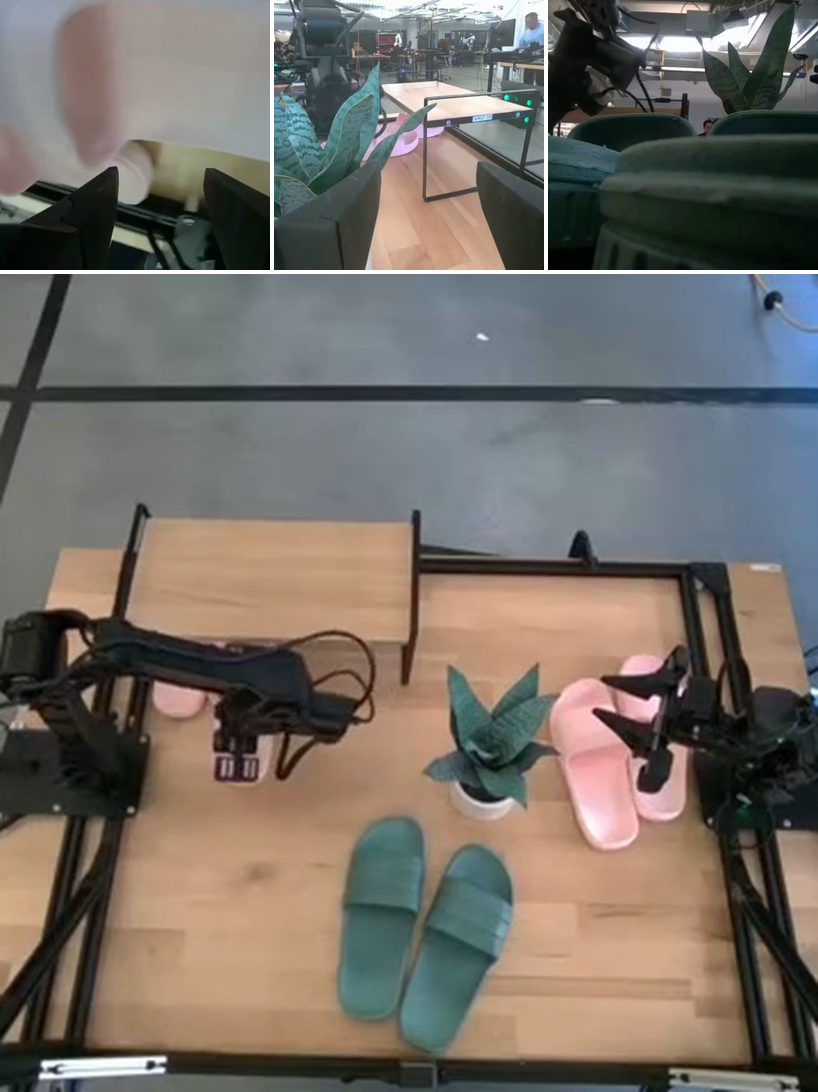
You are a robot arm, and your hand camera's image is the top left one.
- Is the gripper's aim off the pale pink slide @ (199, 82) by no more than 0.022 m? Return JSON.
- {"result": false}
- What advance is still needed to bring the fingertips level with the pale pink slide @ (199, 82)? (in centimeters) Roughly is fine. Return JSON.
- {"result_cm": 5}
